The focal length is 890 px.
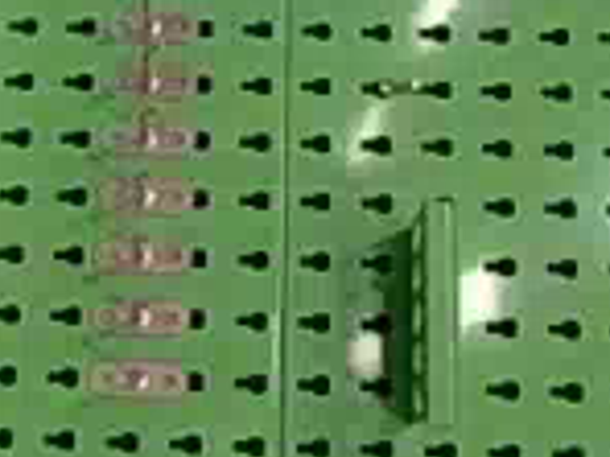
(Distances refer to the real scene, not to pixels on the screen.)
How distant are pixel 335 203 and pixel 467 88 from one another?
149mm

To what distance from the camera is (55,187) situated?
72.1 cm

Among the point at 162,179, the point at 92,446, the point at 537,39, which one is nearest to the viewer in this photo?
the point at 92,446

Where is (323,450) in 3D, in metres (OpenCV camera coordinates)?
(0.014, 0.179, 0.711)

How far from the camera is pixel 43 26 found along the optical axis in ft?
2.473

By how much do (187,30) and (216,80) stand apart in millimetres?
51

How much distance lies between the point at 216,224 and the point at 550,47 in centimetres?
31.8

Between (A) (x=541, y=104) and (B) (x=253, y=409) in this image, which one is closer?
(B) (x=253, y=409)

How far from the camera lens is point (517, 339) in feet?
2.414

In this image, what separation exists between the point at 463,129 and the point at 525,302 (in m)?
0.151

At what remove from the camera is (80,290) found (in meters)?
0.703

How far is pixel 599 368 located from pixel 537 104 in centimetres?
22.2

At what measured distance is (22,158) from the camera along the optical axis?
28.52 inches

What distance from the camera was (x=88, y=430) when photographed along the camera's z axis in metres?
0.678

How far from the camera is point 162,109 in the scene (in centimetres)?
74.8

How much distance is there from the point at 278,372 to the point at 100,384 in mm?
141

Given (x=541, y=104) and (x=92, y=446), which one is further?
(x=541, y=104)

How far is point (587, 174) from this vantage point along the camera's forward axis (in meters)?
0.777

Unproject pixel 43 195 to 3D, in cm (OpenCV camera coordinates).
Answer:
(-21.6, -2.8, 71.9)

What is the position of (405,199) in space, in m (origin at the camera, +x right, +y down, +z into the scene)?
(0.079, -0.022, 0.754)

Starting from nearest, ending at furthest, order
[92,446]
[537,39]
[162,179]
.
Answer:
[92,446] < [162,179] < [537,39]

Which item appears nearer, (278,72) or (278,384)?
(278,384)

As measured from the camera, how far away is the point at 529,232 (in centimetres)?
75.9
